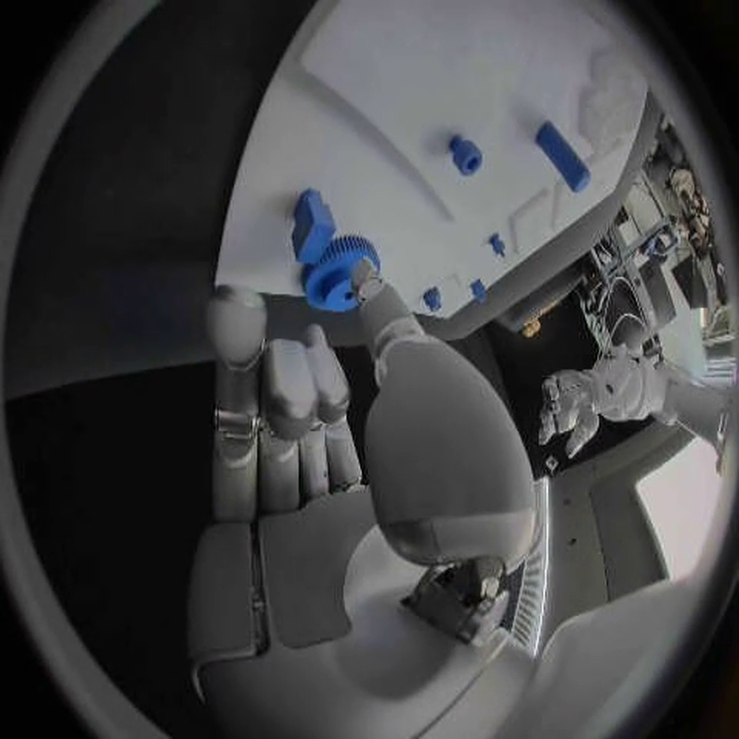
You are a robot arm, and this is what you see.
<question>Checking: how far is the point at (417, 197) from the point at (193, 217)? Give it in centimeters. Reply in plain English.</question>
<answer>The distance separating the point at (417, 197) and the point at (193, 217) is roughly 13.3 cm.</answer>
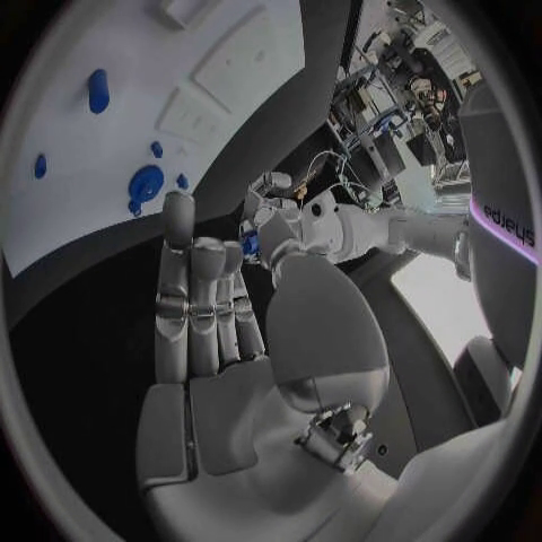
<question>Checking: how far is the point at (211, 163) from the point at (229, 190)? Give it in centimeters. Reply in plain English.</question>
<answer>The distance separating the point at (211, 163) and the point at (229, 190) is roughly 22.2 cm.</answer>
